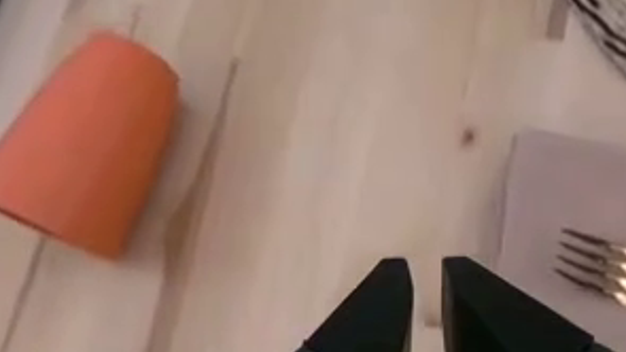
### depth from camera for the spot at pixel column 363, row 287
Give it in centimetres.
9.1

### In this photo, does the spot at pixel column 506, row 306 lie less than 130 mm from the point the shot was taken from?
yes

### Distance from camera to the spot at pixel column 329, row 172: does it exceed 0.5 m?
no

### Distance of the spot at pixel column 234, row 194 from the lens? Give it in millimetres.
374

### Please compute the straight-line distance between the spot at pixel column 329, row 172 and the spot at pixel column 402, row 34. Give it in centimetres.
8.7

